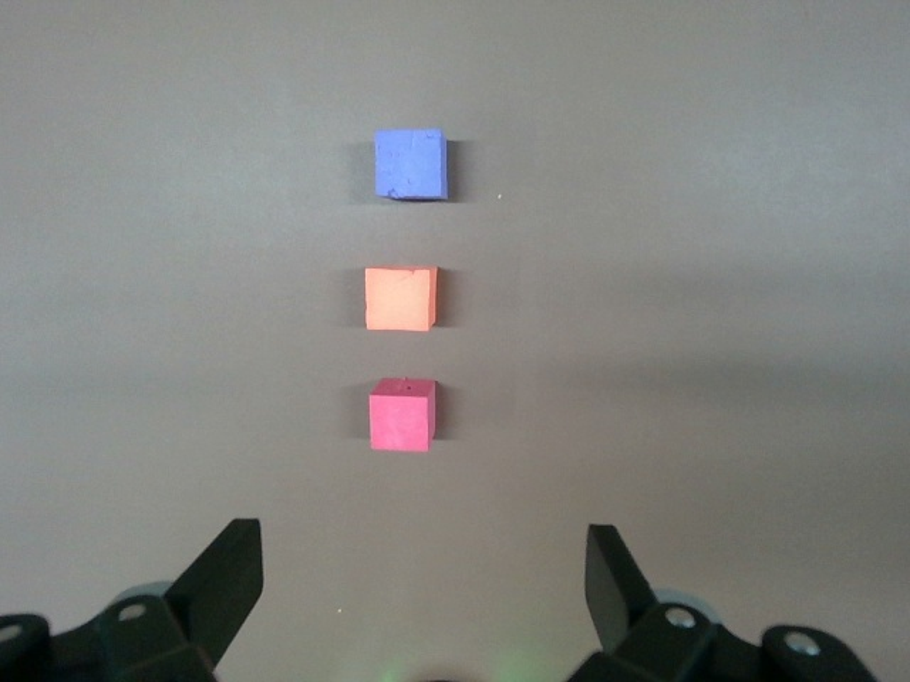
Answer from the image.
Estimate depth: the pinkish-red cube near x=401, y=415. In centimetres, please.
55.7
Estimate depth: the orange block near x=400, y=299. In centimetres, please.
52.9
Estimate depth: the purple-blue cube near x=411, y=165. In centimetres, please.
50.2
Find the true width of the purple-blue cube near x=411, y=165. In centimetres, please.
6.7
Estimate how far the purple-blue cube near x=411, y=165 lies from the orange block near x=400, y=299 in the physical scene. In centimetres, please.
12.3
